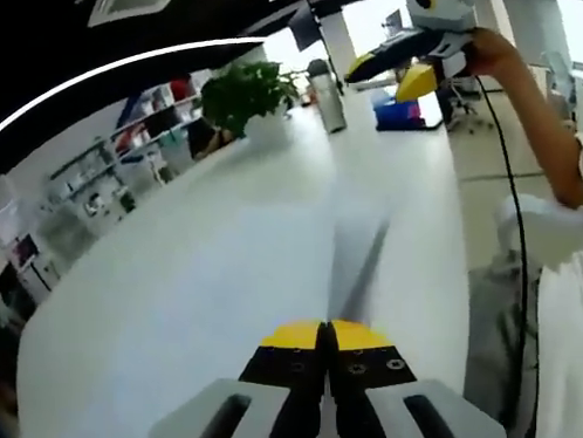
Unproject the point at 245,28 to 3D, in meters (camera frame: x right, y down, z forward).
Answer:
(-1.195, -4.225, 4.295)

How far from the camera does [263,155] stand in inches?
31.79

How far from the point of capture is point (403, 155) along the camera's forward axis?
41.0 centimetres

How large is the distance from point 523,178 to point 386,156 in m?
1.883

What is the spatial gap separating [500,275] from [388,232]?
0.149 m

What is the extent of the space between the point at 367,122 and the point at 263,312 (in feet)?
2.260

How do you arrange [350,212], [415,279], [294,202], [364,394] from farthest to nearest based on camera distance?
[294,202]
[350,212]
[415,279]
[364,394]

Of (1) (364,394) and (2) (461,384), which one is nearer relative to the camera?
(1) (364,394)

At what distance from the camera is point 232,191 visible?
0.581m

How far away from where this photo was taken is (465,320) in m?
0.135

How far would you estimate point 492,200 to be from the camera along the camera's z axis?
1.293m

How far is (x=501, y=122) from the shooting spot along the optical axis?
7.544 feet

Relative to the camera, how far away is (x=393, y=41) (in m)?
0.219

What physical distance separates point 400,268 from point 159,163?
10.133ft

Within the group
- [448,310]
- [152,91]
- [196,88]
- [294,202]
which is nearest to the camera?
[448,310]

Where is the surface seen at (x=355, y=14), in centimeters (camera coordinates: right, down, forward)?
(114.3, -421.5, 368.5)

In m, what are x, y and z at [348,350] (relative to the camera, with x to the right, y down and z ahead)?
(0.020, 0.049, 0.081)

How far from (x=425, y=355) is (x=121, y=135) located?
5.655 metres

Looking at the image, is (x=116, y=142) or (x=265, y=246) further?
(x=116, y=142)

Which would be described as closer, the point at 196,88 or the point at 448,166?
the point at 448,166

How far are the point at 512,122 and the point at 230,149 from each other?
356.5 cm

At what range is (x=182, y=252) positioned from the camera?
0.401 meters

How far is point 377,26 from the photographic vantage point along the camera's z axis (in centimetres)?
364.4
